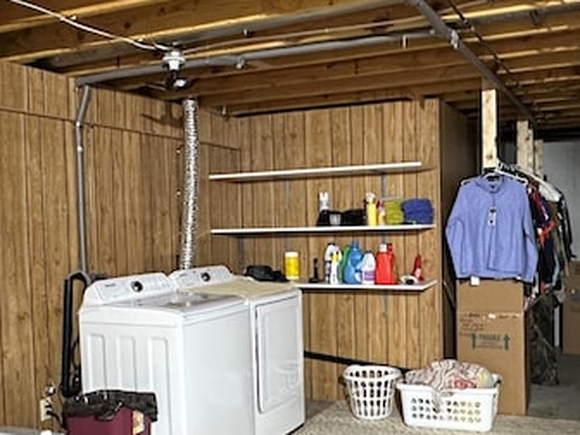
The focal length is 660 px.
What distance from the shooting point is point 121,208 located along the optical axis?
4.18 m

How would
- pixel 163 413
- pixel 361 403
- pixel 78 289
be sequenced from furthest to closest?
pixel 361 403 > pixel 78 289 > pixel 163 413

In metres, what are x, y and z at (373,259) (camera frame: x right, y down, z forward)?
(0.61, 0.31, 4.79)

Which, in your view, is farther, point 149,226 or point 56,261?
point 149,226

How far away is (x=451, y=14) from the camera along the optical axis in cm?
297

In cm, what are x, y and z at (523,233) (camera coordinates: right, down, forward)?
(156, 11, 435)

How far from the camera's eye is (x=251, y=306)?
3.79m

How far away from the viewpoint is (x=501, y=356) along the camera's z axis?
445cm

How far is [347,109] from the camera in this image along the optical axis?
500cm

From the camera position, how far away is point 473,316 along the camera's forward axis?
4.55 metres

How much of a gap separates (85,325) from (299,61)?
1806mm

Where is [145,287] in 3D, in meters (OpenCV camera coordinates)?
(-0.82, 0.40, 3.81)

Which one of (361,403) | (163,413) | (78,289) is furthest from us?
(361,403)

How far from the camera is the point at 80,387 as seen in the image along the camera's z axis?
12.0 feet

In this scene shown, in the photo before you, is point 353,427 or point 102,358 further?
point 353,427

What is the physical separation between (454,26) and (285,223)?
2.51 metres

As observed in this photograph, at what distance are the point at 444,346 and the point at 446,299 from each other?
1.14 feet

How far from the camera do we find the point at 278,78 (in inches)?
165

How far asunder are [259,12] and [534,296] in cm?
297

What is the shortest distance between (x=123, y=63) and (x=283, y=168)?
174 cm

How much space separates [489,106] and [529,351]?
1851 millimetres

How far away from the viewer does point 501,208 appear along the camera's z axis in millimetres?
4412
